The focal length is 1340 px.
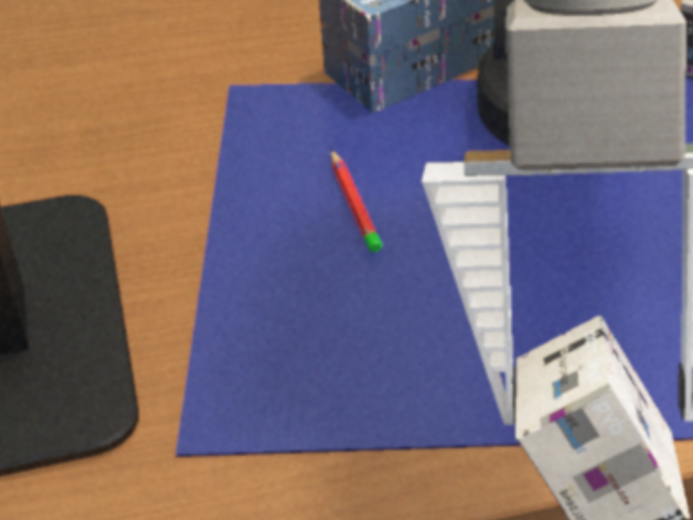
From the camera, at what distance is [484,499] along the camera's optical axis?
697 millimetres

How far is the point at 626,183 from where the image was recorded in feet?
2.88

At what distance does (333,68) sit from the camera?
972mm

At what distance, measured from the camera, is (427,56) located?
0.95 m

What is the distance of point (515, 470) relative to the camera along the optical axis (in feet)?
2.33

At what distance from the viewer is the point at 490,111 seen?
90.7 cm

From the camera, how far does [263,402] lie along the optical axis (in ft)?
2.47

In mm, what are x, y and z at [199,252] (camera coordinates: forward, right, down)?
(852, -92, -5)

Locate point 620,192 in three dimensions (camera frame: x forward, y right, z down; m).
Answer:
(0.871, 0.180, -0.045)

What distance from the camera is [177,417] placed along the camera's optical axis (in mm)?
752

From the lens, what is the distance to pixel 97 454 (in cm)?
73.2
